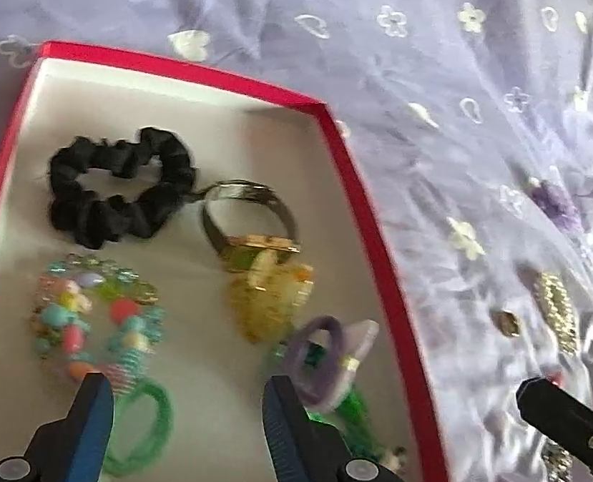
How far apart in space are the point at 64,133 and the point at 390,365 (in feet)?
0.740

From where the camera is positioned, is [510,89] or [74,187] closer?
[74,187]

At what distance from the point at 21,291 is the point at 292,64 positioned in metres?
0.311

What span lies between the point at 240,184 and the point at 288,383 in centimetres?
16.5

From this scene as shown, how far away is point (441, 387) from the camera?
0.252 m

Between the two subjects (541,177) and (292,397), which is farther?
(541,177)

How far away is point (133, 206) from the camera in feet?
0.663

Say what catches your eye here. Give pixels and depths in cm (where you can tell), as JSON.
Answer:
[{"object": "purple-and-green braided tie", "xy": [325, 359]}, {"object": "watch", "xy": [251, 219], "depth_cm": 25.6}, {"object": "black scrunchie", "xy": [121, 194], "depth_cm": 21.5}, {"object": "beaded bracelet", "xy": [93, 319]}]

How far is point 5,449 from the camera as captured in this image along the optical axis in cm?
12.3

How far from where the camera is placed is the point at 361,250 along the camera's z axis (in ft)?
0.891

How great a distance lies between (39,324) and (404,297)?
0.608ft

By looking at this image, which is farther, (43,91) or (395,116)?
(395,116)

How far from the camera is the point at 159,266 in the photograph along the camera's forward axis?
0.680 feet

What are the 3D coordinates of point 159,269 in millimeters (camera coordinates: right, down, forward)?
(-66, 14, 206)

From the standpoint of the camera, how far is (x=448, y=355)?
27.4 cm

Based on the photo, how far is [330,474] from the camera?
0.079m

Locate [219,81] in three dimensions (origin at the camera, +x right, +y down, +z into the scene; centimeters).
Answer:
(-5.0, -11.4, 29.7)

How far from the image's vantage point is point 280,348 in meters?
0.206
